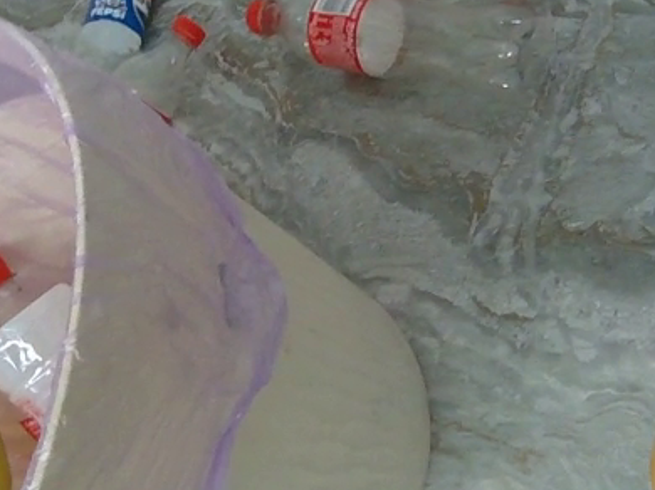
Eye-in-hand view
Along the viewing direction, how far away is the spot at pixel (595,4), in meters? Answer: 0.437 m.
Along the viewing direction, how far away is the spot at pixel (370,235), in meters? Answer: 0.467 m.
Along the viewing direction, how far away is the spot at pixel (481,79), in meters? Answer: 0.461 m.
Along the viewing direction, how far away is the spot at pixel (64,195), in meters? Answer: 0.356 m.
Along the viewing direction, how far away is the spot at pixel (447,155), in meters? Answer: 0.456 m.
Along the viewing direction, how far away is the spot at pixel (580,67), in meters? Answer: 0.429 m.
